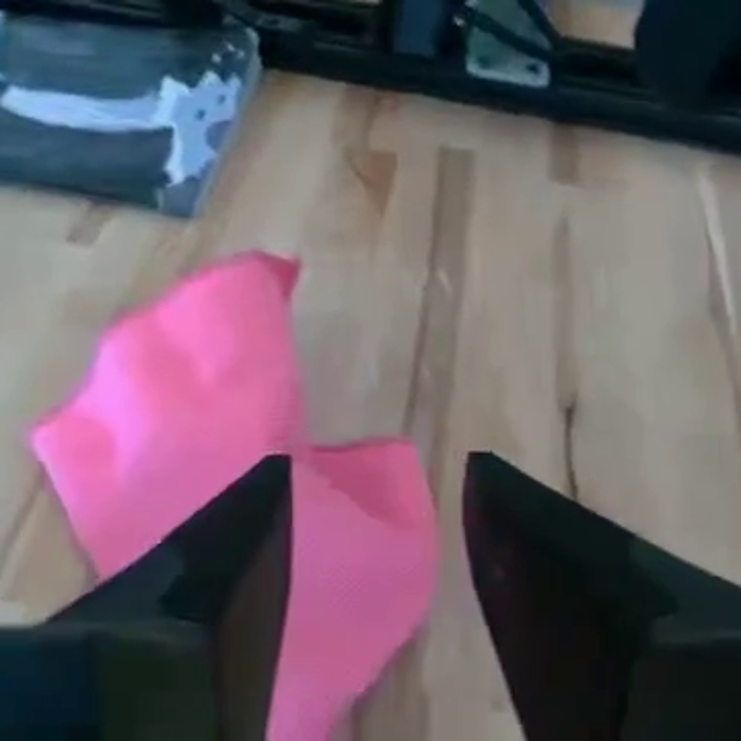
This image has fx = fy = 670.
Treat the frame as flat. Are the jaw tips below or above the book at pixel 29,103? Below.
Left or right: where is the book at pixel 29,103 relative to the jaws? Left.
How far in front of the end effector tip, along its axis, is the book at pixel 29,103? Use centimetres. Approximately 31.0 centimetres.
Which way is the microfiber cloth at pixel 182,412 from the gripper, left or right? Left.
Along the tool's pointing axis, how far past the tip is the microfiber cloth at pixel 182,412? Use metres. Approximately 0.103 metres.
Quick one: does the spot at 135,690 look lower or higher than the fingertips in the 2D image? Lower.
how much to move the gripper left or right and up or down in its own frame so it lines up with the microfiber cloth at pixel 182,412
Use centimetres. Left: 5.6 centimetres / down: 3.2 centimetres.
